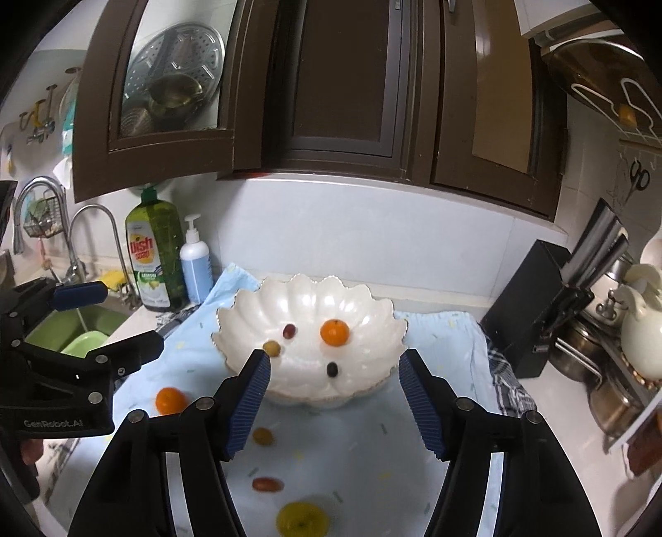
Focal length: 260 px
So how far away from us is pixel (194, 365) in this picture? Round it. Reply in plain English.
Depth: 33 centimetres.
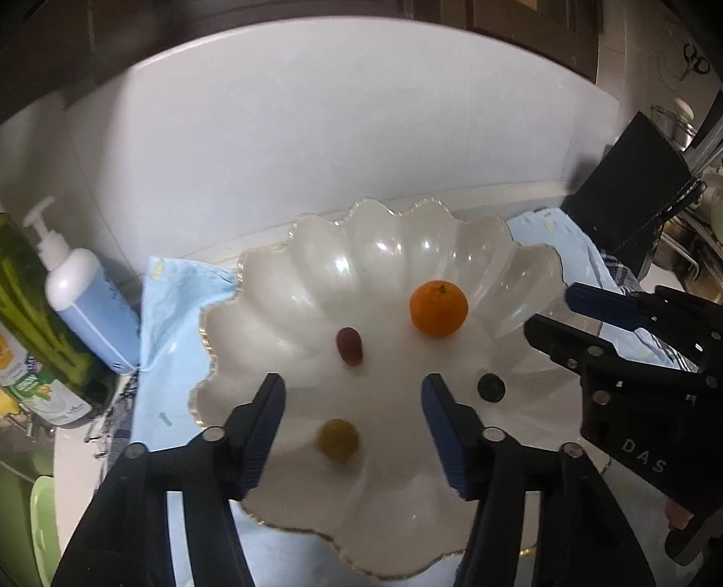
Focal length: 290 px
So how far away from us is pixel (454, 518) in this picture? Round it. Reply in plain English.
Depth: 11 centimetres.
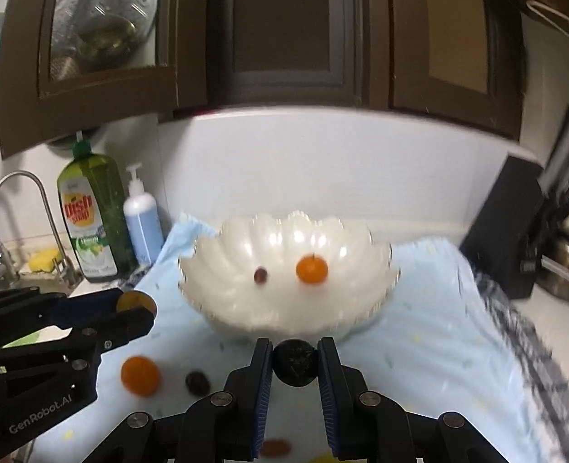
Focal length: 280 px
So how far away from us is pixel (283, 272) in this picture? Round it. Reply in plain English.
Depth: 43 centimetres.
